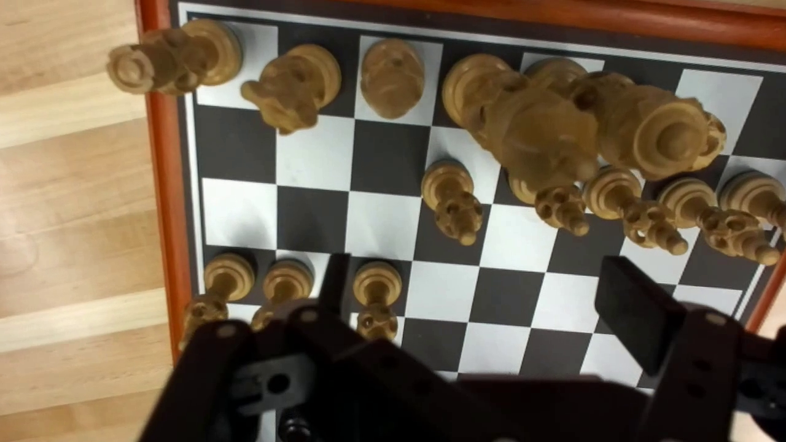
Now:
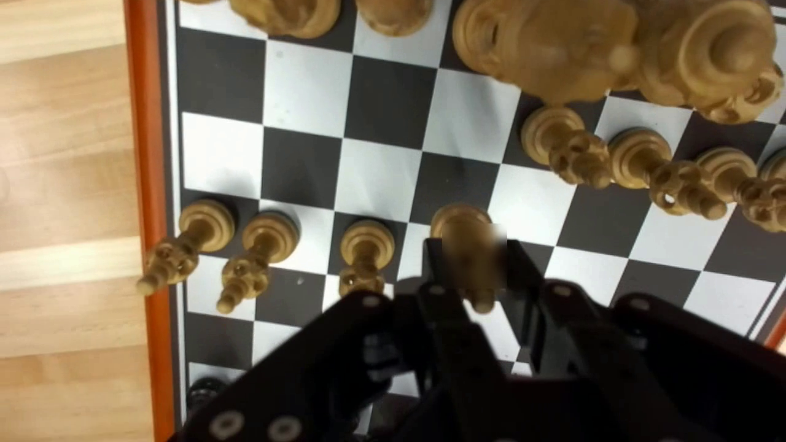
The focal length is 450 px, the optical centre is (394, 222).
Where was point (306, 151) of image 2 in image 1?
[316, 205]
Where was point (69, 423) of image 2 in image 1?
out of view
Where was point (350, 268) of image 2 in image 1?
[366, 311]
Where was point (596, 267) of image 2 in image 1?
[586, 288]
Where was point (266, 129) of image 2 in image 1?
[280, 187]
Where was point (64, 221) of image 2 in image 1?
[91, 279]
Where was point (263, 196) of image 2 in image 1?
[279, 247]
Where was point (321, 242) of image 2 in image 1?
hidden
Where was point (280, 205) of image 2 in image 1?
[295, 253]
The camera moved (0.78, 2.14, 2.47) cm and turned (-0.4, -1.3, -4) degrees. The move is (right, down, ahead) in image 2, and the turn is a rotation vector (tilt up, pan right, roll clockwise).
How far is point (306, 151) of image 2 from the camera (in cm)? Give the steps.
Match in image 1: (316, 205)
Lens distortion: small
Without the rotation = (316, 205) rotated by (0.4, 1.3, 4) degrees = (328, 197)
Disparity in y = 197 - 151 = 46 px
Pixels from centre = 197 - 222 = -25 px
Depth = (focal length * move down - pixels from centre * move ahead) / disparity = (450 * 2.14 - (-25) * 2.47) / 46 = (963 - (-61.75)) / 46 = 1024.75 / 46 = 22.3 cm
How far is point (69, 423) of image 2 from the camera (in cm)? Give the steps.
Match in image 1: out of view, so can't triangulate
Estimated depth ~ 33.8 cm
